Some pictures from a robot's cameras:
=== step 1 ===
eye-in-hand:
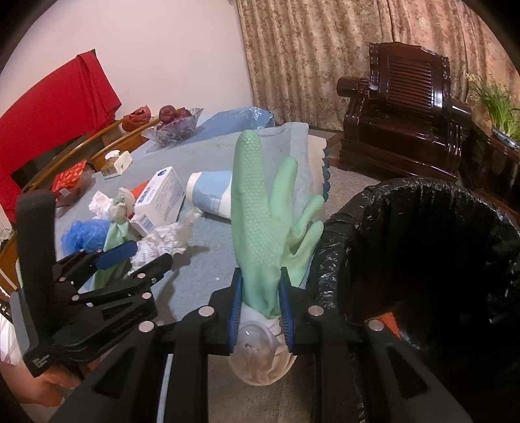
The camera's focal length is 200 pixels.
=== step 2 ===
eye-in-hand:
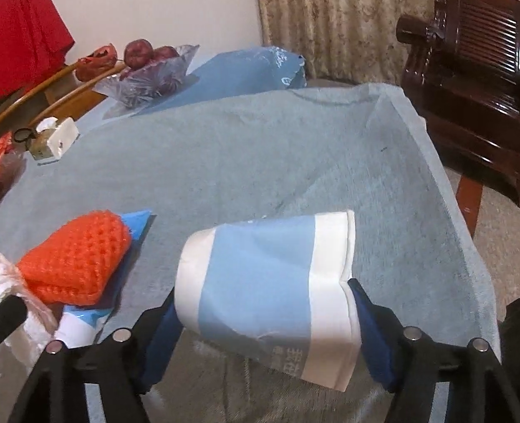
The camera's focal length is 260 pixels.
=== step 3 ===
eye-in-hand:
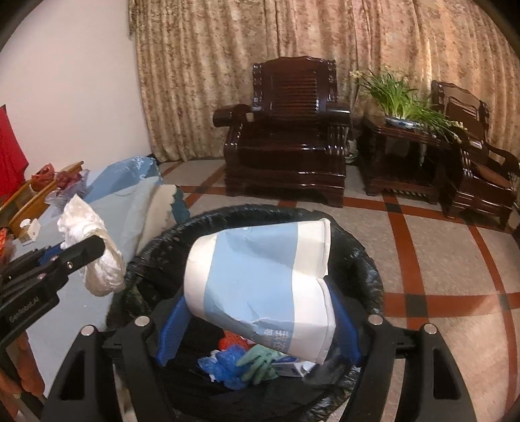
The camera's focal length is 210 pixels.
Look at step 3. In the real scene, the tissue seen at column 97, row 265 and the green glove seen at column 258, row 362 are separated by 34 centimetres, point to point.
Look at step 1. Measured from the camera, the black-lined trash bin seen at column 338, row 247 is 16 centimetres away.
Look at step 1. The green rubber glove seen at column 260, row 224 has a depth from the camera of 12 centimetres.
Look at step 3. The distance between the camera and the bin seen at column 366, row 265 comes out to 22 centimetres.
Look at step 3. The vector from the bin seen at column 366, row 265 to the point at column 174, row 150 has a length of 259 centimetres.
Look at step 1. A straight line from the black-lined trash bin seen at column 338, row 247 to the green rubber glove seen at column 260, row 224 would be 8 centimetres long.
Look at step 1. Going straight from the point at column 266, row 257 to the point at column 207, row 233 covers 15 centimetres.
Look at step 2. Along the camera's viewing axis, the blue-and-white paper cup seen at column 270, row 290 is 10 centimetres out.
